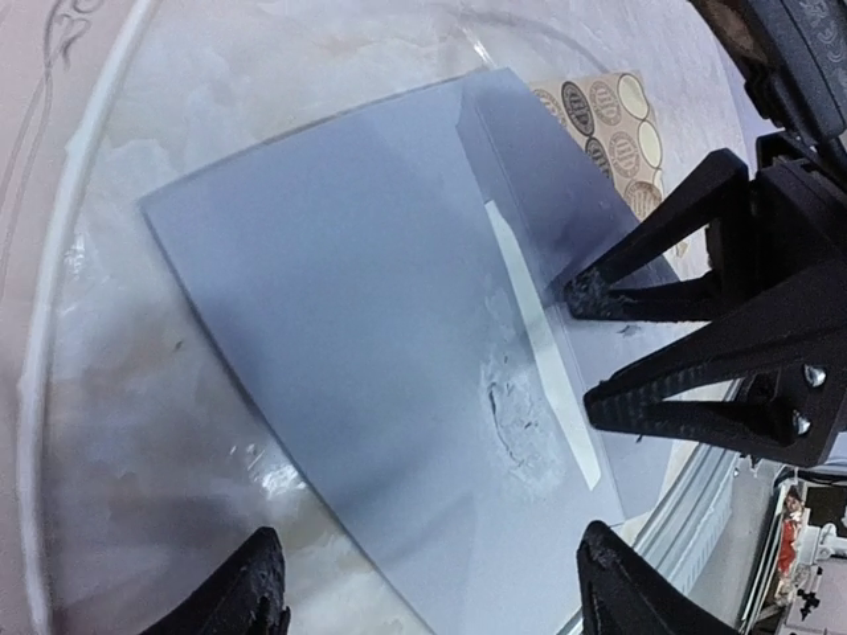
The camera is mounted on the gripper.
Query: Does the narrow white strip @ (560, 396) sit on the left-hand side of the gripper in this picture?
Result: No.
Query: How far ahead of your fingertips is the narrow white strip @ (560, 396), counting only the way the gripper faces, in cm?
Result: Still 8.2 cm.
